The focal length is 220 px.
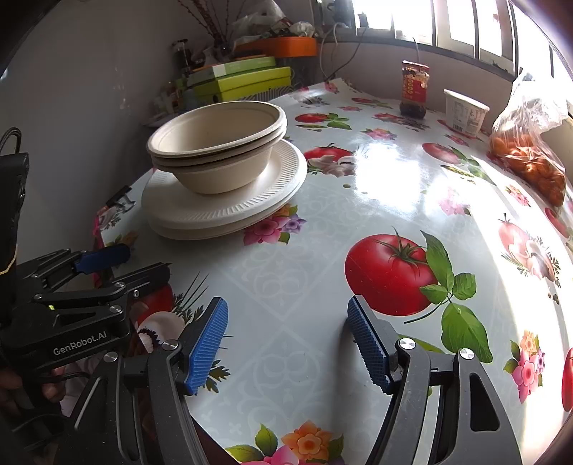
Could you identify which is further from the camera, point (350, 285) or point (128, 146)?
point (128, 146)

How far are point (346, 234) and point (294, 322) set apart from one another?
7.9 cm

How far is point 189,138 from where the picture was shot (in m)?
0.21

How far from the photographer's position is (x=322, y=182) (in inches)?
8.43

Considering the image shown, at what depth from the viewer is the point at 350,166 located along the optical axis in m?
0.23

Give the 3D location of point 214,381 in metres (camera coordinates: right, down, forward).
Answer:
(-0.040, 0.077, 0.100)

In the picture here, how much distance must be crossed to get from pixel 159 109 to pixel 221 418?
116.1cm

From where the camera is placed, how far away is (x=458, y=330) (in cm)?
9.9

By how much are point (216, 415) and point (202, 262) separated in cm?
11.1

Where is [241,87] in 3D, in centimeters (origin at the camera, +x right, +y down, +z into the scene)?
(-12.2, -42.2, 47.9)

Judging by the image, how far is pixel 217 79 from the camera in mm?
438

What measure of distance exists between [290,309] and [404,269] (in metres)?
0.08

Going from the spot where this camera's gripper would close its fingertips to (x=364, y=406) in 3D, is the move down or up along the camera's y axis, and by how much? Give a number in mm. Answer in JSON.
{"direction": "down", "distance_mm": 46}

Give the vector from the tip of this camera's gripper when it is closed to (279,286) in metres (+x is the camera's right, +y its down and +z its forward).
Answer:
(-0.006, -0.009, 0.011)

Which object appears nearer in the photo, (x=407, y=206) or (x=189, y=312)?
(x=189, y=312)

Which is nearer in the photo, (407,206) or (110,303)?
(110,303)

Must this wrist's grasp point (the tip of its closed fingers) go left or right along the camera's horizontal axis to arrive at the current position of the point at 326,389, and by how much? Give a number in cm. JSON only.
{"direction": "right", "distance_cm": 1.9}

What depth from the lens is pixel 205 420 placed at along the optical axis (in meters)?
0.08

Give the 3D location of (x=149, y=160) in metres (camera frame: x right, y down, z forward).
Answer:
(-0.709, -0.427, 0.924)

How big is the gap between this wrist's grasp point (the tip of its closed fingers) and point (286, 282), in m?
0.02

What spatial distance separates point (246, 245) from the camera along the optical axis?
16.8cm

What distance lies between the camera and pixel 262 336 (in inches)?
4.65

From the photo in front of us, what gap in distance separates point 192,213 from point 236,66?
0.56 m

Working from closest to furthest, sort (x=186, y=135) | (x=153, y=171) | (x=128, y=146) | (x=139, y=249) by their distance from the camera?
(x=139, y=249)
(x=186, y=135)
(x=153, y=171)
(x=128, y=146)

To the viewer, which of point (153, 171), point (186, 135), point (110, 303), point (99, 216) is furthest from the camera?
point (153, 171)

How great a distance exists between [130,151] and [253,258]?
1.10 metres

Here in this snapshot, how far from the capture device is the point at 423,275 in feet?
0.43
